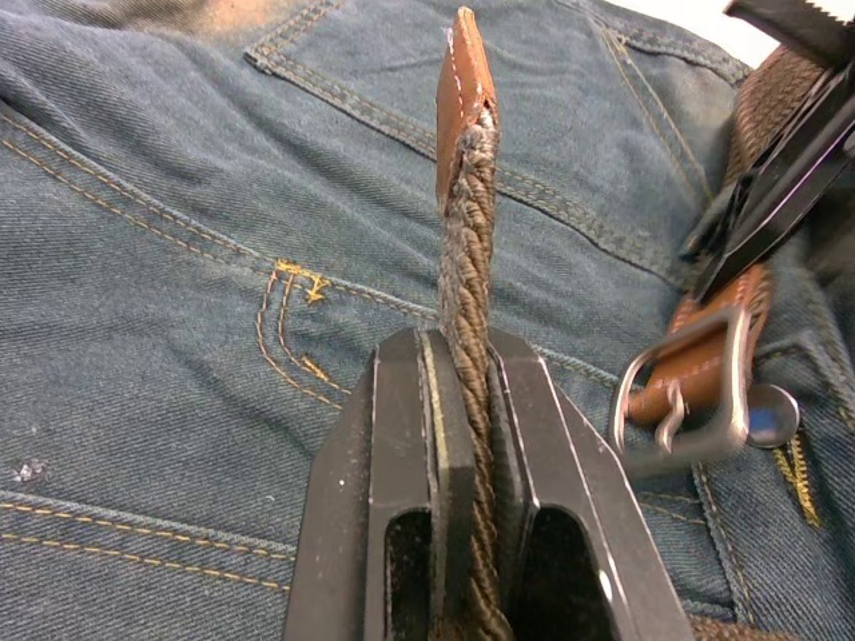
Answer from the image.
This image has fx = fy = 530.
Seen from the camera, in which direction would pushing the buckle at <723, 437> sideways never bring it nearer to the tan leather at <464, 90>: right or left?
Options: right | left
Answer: right
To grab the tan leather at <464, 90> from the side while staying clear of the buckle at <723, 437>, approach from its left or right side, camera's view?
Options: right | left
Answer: left
